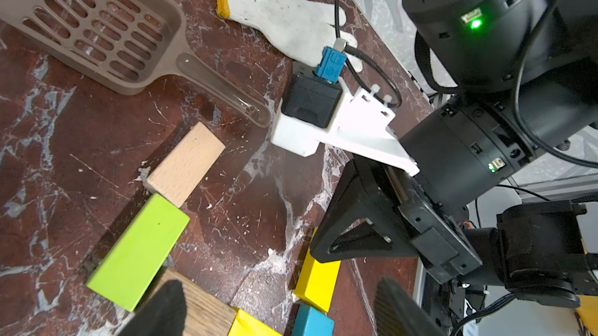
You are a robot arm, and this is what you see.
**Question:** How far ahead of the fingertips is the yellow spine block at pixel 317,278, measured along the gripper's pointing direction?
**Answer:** 4.2 in

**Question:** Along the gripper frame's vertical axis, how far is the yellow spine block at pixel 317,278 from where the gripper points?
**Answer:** 5.2 in down

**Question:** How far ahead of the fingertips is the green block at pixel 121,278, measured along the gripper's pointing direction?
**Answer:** 2.1 in

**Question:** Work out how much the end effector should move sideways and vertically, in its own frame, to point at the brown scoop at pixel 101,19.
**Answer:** 5.4 in left and 2.4 in up

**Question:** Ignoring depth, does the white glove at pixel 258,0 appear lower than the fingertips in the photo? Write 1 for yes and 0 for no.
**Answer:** 0

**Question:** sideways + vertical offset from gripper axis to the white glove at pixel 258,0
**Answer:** 1.0 in left and 2.6 in up

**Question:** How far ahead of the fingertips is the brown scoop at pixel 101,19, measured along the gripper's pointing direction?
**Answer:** 6.8 in

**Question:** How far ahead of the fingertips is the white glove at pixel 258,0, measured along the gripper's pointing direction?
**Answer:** 11.3 in

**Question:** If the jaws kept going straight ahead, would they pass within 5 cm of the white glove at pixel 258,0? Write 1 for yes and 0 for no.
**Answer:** 0

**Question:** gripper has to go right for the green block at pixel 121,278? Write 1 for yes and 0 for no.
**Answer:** 0

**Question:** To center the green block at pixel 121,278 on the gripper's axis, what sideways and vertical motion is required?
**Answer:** 3.7 in left and 2.4 in down

